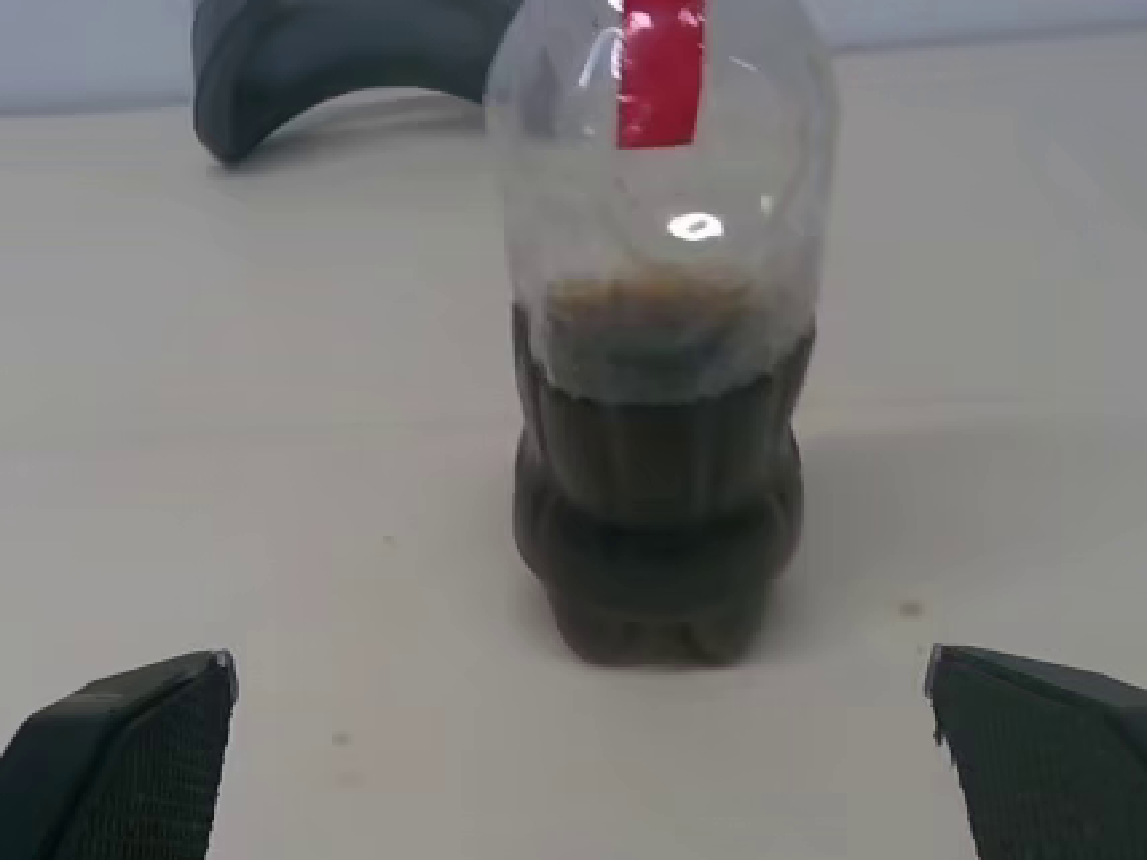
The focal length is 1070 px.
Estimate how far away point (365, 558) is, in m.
0.25
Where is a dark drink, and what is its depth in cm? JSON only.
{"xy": [655, 459], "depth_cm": 19.0}
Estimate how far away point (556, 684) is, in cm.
21.8
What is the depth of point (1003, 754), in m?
0.09
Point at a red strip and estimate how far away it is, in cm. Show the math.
Pixel: (668, 84)
Opposite edges: (623, 41), (703, 44)
Apparent size = √((703 − 623)² + (44 − 41)²) = 80 px
Actual size ≈ 1.2 cm
Distance = focal length × actual size ÷ apparent size = 1070 × 1.2 ÷ 80 = 16.1 cm
